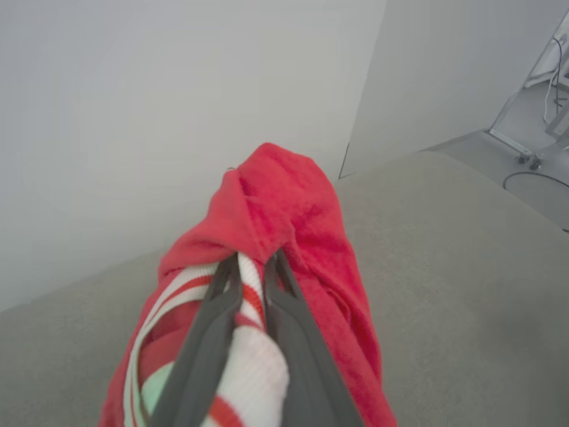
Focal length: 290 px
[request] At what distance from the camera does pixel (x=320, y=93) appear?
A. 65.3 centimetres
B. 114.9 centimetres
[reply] A. 65.3 centimetres
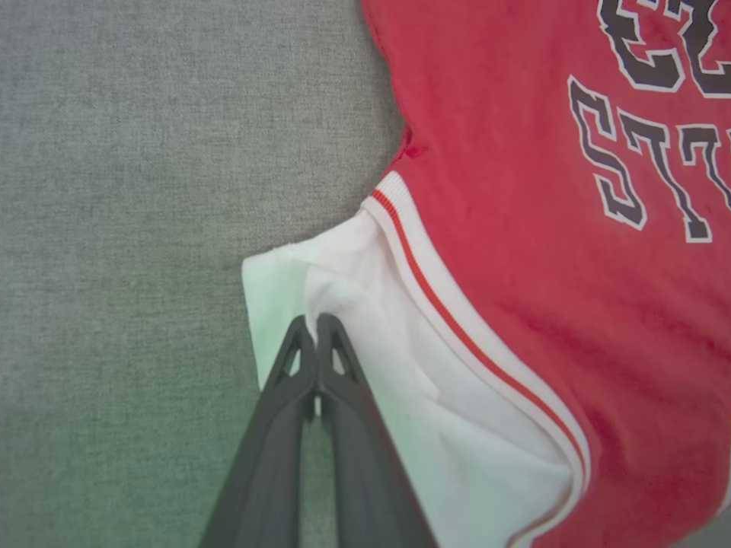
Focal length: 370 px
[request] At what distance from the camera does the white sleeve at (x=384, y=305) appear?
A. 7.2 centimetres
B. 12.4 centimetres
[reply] B. 12.4 centimetres
